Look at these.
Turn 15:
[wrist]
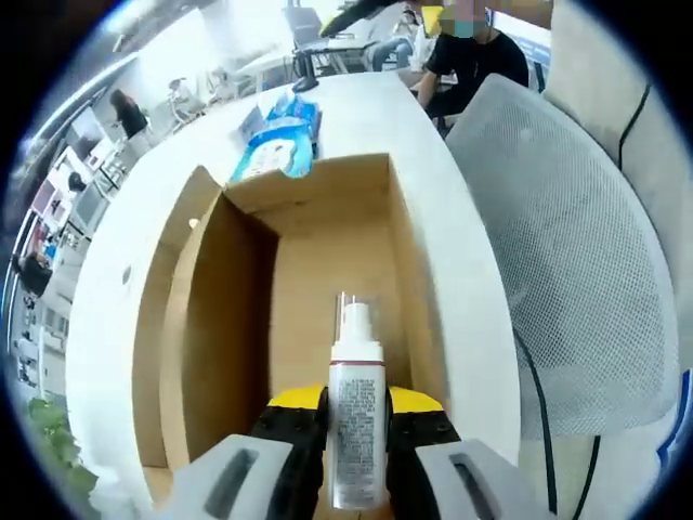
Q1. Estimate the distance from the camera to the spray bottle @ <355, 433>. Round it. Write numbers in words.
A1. Eight centimetres.

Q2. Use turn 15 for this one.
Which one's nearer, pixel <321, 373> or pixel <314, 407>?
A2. Pixel <314, 407>.

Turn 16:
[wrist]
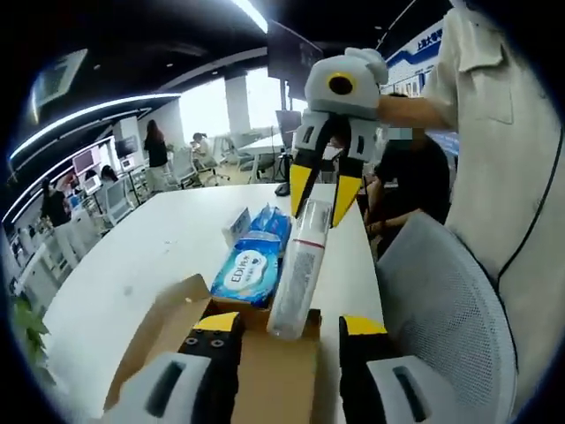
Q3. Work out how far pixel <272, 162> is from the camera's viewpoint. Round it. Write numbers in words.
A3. Two hundred fifty-three centimetres.

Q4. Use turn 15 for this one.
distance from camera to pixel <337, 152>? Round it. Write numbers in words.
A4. Thirty centimetres.

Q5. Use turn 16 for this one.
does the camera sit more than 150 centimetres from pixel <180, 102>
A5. Yes.

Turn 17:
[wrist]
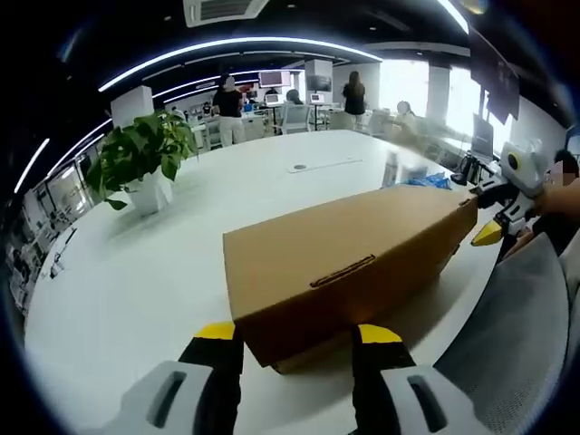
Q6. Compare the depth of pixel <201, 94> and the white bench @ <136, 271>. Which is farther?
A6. Pixel <201, 94>.

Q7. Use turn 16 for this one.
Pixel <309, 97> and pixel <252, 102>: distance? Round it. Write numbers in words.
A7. Four hundred fifty-two centimetres.

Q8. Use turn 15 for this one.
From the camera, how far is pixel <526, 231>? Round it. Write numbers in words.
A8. Twenty-one centimetres.

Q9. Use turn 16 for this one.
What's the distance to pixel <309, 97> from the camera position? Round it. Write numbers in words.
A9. Fifteen centimetres.

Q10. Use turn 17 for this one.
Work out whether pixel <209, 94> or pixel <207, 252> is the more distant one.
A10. Pixel <209, 94>.

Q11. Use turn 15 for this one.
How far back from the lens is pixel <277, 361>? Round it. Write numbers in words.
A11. Nineteen centimetres.

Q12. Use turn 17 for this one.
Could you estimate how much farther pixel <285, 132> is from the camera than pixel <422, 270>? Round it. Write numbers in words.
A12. Two hundred twenty-eight centimetres.

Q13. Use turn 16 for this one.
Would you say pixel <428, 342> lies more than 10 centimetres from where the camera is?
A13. Yes.

